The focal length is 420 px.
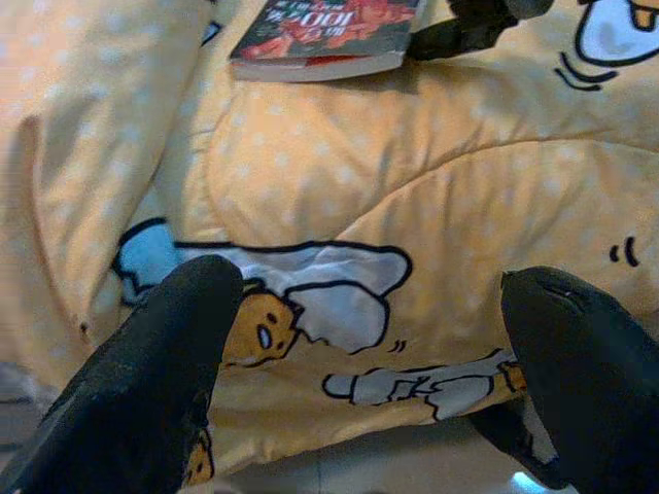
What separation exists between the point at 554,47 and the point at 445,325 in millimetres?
242

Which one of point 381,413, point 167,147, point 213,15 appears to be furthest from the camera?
point 381,413

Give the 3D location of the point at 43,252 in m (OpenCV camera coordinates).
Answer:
(-0.192, 0.003, 0.278)

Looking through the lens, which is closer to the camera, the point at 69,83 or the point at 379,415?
the point at 69,83

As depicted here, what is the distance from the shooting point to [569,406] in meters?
0.075

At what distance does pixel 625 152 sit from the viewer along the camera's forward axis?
0.306 meters

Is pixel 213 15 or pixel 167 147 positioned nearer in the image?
pixel 167 147

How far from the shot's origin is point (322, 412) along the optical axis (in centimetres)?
54.1

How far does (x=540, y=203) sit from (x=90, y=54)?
32.3cm

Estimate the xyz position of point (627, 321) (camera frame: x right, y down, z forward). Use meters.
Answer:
(0.050, 0.013, 0.072)

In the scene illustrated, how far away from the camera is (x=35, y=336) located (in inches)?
12.21

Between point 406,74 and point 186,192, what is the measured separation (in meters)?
0.189

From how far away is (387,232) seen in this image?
0.312 metres

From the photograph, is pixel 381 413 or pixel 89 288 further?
pixel 381 413

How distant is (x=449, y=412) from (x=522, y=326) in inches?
21.66

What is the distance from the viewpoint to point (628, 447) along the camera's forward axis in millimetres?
62

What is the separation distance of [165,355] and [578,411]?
70 mm

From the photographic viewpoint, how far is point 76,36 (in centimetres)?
26.7

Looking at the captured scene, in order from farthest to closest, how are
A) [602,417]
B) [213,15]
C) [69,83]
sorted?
[213,15], [69,83], [602,417]

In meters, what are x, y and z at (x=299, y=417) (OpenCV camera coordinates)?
(-0.045, 0.215, 0.536)

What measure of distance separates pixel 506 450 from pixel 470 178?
60.2cm

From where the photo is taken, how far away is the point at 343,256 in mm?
323

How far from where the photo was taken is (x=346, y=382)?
1.653 feet
